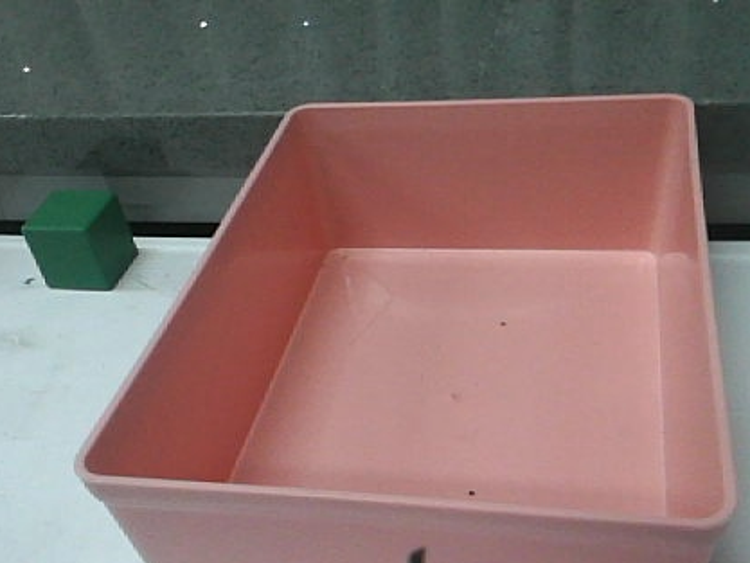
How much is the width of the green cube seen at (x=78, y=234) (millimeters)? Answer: 69 mm
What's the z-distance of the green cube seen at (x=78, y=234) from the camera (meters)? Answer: 0.581 m
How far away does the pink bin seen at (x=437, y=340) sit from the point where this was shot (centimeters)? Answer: 52.7 cm
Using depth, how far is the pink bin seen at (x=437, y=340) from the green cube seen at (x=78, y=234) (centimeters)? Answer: 24.9 cm
